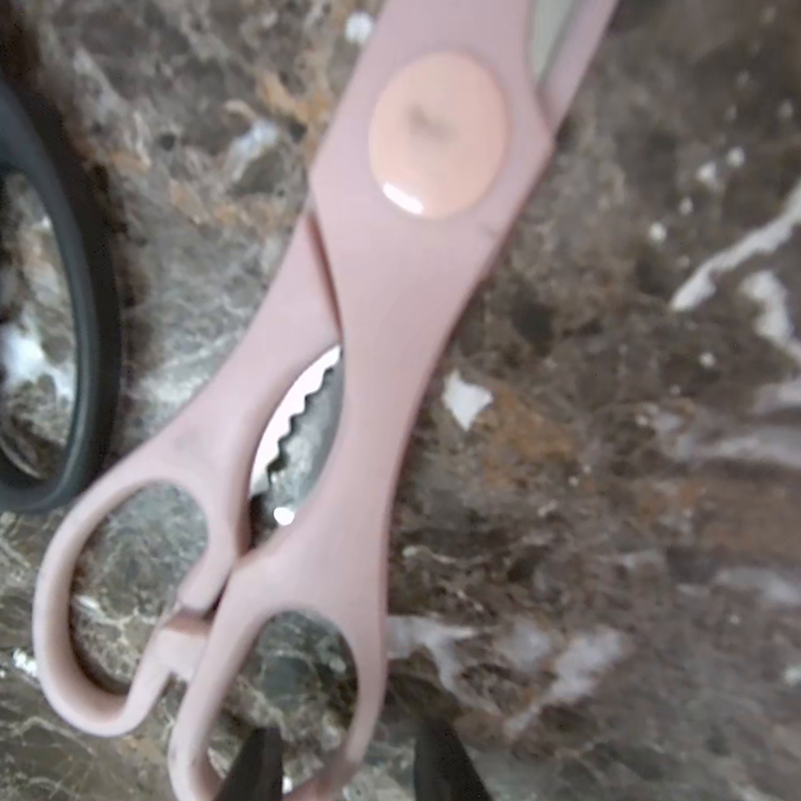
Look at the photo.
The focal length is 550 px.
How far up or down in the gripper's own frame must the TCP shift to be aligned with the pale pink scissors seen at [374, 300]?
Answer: 7.1 cm up
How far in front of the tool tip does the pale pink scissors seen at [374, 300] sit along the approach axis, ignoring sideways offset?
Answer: 1.3 cm
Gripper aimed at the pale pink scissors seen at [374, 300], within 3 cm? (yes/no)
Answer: no
